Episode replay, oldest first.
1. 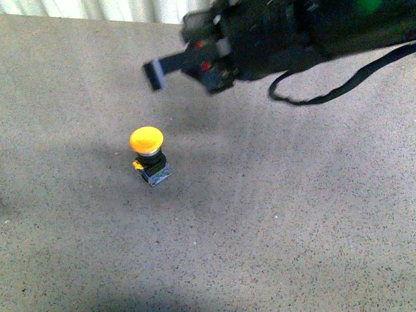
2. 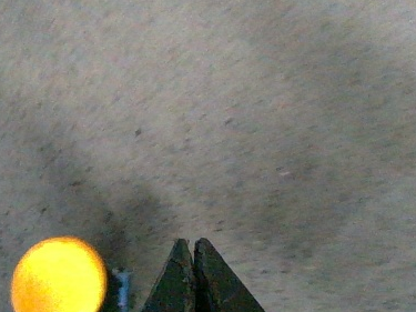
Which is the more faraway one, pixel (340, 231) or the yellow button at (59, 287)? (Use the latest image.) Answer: Pixel (340, 231) is further away.
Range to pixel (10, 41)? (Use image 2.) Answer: The depth is 31.2 centimeters.
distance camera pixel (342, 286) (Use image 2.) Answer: Roughly 23.7 centimeters from the viewpoint.
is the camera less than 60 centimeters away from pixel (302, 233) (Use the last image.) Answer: Yes
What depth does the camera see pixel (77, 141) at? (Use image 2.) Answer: That's 27.5 centimeters.
